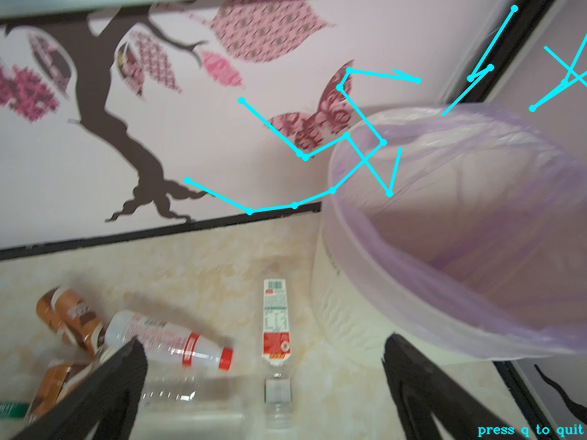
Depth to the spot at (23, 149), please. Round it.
35cm.
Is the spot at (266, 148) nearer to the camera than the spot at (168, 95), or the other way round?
The spot at (168, 95).
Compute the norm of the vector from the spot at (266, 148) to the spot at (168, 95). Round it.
20cm.
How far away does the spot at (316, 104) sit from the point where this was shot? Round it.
45cm.
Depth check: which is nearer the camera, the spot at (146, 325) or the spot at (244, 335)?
The spot at (146, 325).
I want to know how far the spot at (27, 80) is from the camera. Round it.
29cm.
